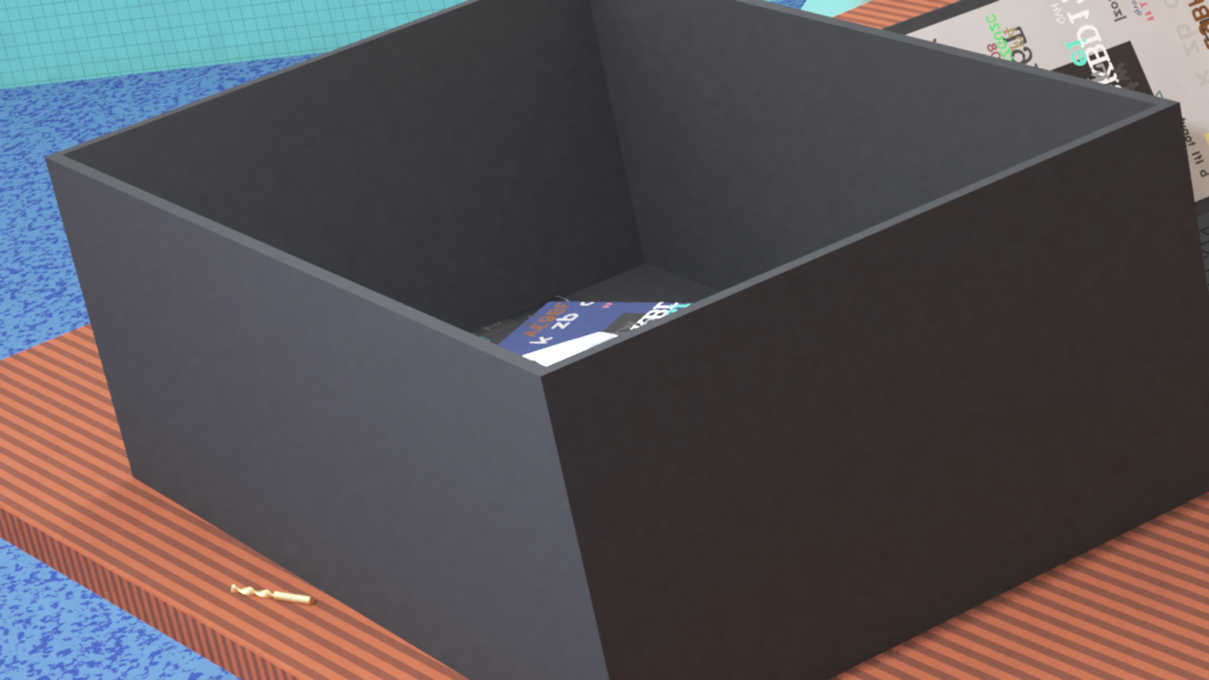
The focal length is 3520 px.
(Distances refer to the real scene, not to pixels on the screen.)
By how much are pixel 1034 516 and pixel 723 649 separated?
0.655 ft

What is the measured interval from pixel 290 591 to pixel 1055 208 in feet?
1.691

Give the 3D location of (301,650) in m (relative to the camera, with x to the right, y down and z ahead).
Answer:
(-0.168, 0.173, 1.960)

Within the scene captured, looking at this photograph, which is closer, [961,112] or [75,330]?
[961,112]

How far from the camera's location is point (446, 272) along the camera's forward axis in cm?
232.4

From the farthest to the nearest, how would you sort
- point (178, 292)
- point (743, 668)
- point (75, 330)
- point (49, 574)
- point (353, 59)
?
1. point (49, 574)
2. point (75, 330)
3. point (353, 59)
4. point (178, 292)
5. point (743, 668)

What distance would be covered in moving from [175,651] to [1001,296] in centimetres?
183.5

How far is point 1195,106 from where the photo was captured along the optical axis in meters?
2.271

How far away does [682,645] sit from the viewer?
1.749 meters

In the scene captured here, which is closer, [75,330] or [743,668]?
[743,668]

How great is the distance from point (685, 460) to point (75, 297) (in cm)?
291.6

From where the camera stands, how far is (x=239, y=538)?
2.114 m

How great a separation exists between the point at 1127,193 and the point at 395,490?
417 mm

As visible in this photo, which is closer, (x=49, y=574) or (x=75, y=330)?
(x=75, y=330)

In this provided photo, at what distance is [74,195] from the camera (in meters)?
2.142

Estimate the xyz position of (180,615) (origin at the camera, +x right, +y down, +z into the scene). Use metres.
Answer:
(-0.247, 0.161, 2.050)

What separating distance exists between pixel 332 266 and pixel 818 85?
35.6cm

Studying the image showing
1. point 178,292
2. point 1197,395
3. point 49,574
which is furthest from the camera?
point 49,574

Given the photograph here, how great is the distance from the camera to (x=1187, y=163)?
185.5cm

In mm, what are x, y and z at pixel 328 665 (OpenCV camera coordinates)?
(-152, 179, 1935)

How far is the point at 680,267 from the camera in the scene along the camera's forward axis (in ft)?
7.761

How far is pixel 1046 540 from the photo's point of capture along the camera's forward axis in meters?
1.860

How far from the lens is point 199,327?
2041 mm
